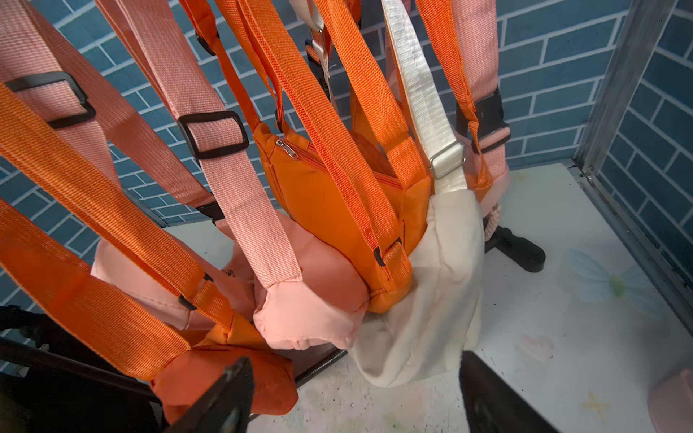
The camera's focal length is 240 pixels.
<question>In terms of distance to the camera, which is greater: the point at (425, 237) or the point at (110, 225)?
Options: the point at (425, 237) | the point at (110, 225)</question>
<answer>the point at (425, 237)</answer>
<question>how far apart the point at (425, 237) and the point at (69, 176)
Options: 0.240 m | 0.130 m</question>
<answer>0.240 m</answer>
<question>Depth difference? the point at (518, 307) vs. the point at (518, 409).
Options: 0.070 m | 0.285 m | 0.035 m | 0.142 m</question>
<answer>0.285 m</answer>
<question>Say the depth of the point at (179, 353).
Options: 0.183 m | 0.345 m</question>
<answer>0.183 m</answer>
<question>Which is at a greater distance from the camera, the point at (69, 176) or the point at (243, 416)?
Options: the point at (69, 176) | the point at (243, 416)</question>
<answer>the point at (69, 176)</answer>
